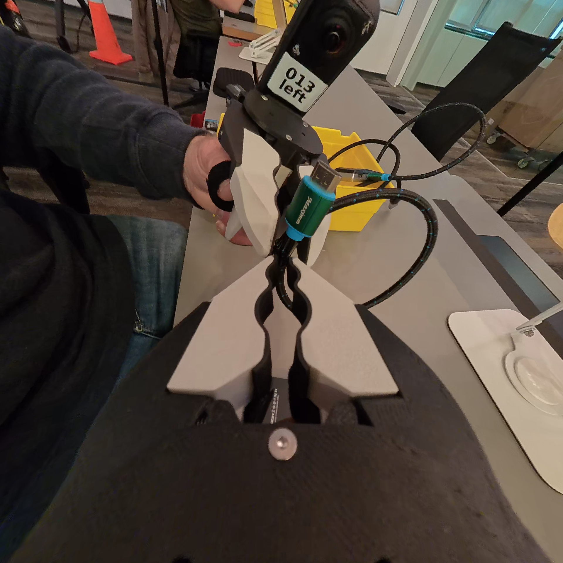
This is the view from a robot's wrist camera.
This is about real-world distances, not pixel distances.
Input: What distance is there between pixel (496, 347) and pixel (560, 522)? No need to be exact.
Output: 19cm
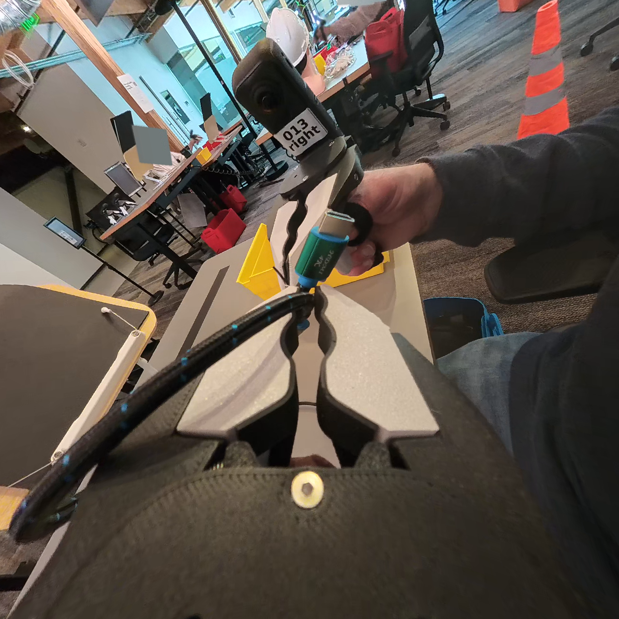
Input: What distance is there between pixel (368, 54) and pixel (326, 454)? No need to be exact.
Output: 264cm
